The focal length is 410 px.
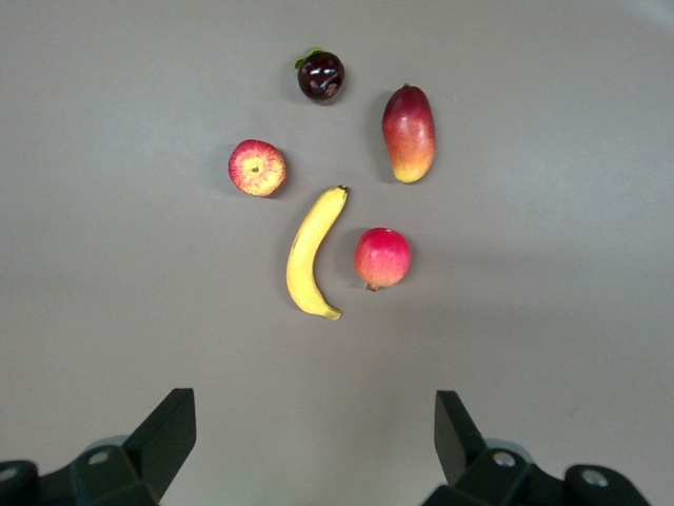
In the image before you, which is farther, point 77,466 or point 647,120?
point 647,120

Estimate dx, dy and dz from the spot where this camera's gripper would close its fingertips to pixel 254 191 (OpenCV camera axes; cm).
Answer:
(-10.0, -14.7, 35.9)

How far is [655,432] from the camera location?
646 millimetres

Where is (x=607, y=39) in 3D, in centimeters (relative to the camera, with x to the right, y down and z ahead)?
(36.4, -29.7, 55.2)

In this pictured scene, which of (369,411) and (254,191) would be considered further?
(369,411)

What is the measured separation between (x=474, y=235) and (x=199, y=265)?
0.404 metres

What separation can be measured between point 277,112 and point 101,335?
424 mm

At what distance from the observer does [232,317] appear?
61.1cm

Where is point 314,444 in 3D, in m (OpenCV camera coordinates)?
(-0.041, 0.296, 0.645)

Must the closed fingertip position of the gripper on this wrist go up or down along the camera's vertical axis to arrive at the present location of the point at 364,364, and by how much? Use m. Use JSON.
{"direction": "down", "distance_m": 0.101}

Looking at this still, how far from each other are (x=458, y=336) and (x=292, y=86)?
0.435 metres

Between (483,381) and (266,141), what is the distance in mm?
484

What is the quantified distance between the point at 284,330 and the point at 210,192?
0.229 metres

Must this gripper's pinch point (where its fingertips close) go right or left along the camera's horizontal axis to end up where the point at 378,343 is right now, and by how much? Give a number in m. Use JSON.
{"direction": "right", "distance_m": 0.068}

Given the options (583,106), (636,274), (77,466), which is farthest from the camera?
(636,274)

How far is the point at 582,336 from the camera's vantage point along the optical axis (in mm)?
619

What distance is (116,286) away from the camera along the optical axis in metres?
0.601

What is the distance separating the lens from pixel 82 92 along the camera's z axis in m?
0.557

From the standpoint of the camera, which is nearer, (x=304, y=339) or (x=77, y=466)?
(x=77, y=466)

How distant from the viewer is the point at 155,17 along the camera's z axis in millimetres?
544

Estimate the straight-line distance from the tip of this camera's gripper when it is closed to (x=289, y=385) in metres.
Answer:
0.489

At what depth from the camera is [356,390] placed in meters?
0.631

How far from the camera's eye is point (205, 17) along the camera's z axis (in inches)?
21.46

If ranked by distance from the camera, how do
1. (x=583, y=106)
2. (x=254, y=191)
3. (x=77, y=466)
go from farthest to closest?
(x=583, y=106) → (x=254, y=191) → (x=77, y=466)

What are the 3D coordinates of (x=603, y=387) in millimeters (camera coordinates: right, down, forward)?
(412, 203, 633)

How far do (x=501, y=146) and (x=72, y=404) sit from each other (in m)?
0.755

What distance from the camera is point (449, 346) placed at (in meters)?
0.620
